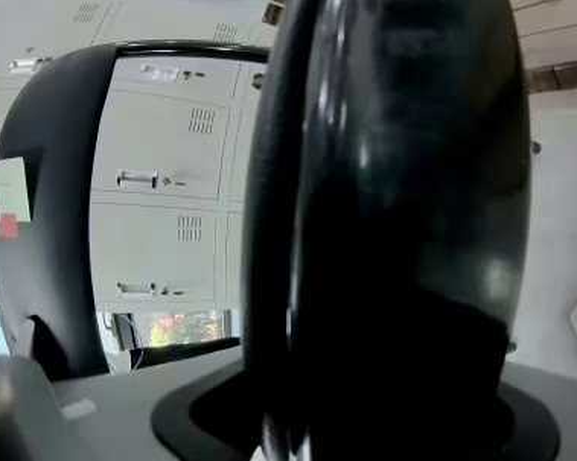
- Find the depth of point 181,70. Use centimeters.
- Approximately 56.7 cm.
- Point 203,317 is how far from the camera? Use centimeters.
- The depth is 145.1 cm.
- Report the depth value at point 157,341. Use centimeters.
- Somewhere near 135.5 cm.
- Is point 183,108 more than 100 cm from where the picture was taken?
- no
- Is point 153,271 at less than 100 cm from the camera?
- yes
